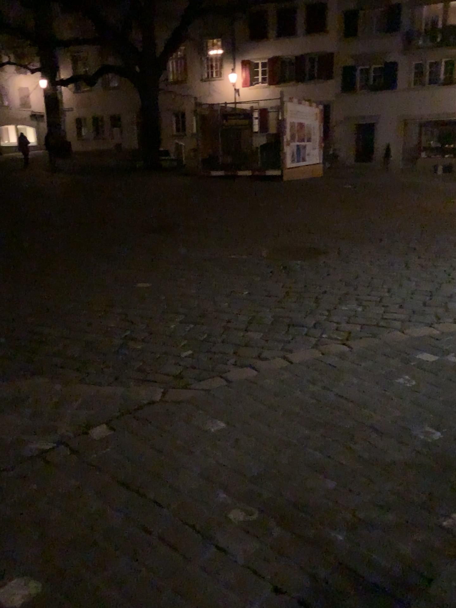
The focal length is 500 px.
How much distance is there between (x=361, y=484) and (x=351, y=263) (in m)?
3.39

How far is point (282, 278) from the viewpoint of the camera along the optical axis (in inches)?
182

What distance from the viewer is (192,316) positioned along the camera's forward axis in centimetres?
375

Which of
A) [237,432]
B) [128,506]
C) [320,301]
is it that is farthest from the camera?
[320,301]

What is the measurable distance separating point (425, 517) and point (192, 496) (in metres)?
0.78

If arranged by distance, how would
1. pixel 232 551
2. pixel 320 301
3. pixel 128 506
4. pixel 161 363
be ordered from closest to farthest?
pixel 232 551 < pixel 128 506 < pixel 161 363 < pixel 320 301

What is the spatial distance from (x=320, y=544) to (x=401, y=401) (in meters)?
1.02

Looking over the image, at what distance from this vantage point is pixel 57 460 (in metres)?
2.06

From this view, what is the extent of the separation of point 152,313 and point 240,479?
2.12 m

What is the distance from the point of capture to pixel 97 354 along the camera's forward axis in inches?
124

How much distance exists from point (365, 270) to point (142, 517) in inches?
139

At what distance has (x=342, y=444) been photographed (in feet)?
6.79

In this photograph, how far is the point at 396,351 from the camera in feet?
9.68

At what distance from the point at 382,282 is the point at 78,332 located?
254cm

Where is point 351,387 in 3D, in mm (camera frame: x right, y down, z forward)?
(632, 456, 2557)

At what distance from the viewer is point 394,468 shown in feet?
6.23

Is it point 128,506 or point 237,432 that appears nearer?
point 128,506

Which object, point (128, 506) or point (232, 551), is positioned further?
point (128, 506)

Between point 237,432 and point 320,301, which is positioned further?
point 320,301

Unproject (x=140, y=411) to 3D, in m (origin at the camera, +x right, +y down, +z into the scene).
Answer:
(-0.42, 0.55, 2.44)

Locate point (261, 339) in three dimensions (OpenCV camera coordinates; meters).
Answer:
(0.22, 0.27, 3.26)

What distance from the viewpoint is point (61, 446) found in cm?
216

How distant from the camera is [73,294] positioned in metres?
4.33
